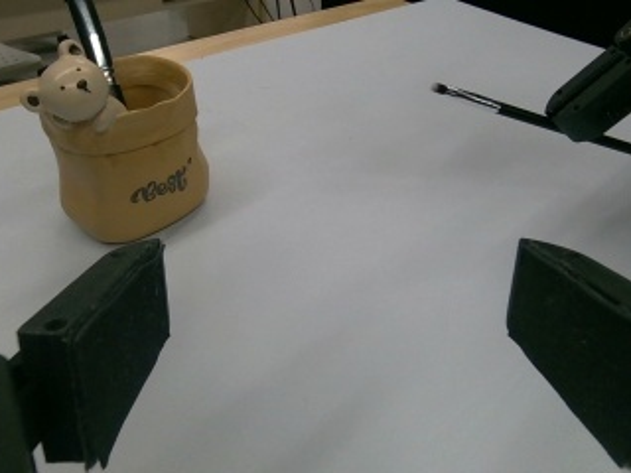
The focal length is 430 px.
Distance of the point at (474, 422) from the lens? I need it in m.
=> 0.183 m
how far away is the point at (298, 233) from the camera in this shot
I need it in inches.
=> 10.2 in
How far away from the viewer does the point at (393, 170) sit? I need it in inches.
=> 12.3 in
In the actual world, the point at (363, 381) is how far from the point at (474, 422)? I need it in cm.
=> 4.8 cm
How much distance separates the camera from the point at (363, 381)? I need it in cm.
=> 19.3 cm
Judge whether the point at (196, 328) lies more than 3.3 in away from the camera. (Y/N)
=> Y
